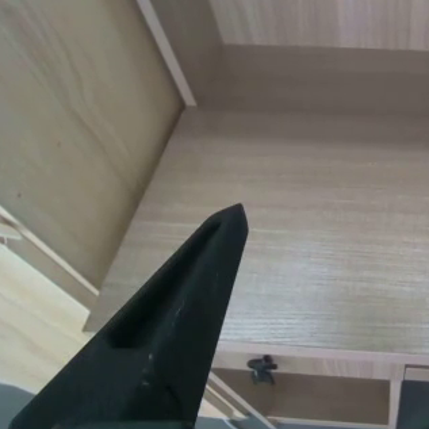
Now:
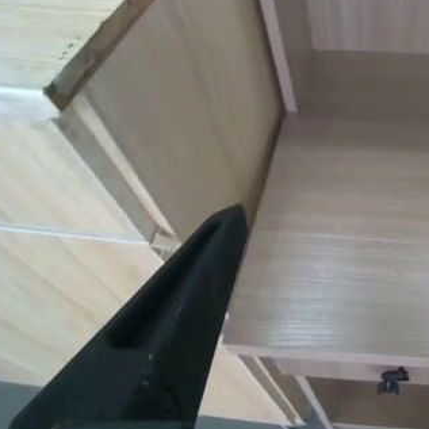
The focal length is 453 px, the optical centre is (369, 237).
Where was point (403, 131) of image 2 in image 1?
[298, 125]
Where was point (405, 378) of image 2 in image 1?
[272, 366]
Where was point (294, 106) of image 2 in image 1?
[192, 100]
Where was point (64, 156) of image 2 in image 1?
out of view
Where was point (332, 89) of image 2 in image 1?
[235, 84]
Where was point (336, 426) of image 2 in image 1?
[274, 420]
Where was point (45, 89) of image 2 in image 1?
out of view
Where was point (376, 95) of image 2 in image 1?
[278, 89]
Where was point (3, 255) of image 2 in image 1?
out of view
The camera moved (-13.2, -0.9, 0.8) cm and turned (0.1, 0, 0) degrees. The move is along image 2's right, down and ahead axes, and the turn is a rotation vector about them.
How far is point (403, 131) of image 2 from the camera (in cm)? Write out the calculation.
In image 1: (298, 125)
Lens distortion: small
Without the rotation = (298, 125) rotated by (-0.1, 0, 0) degrees = (298, 126)
Shift in x = 298 - 403 = -105 px
Pixels from centre = 298 - 369 = -71 px
Depth = (focal length * move right - pixels from centre * move ahead) / shift = (453 * (-13.2) - (-71) * 0.8) / (-105) = (-5979.6 - (-56.8)) / (-105) = -5922.8 / (-105) = 56.4 cm
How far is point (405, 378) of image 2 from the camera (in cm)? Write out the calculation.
In image 1: (272, 366)
Lens distortion: small
Without the rotation = (272, 366) rotated by (-0.1, 0, 0) degrees = (272, 367)
Shift in x = 272 - 405 = -133 px
Pixels from centre = 272 - 369 = -97 px
Depth = (focal length * move right - pixels from centre * move ahead) / shift = (453 * (-13.2) - (-97) * 0.8) / (-133) = (-5979.6 - (-77.6)) / (-133) = -5902 / (-133) = 44.4 cm
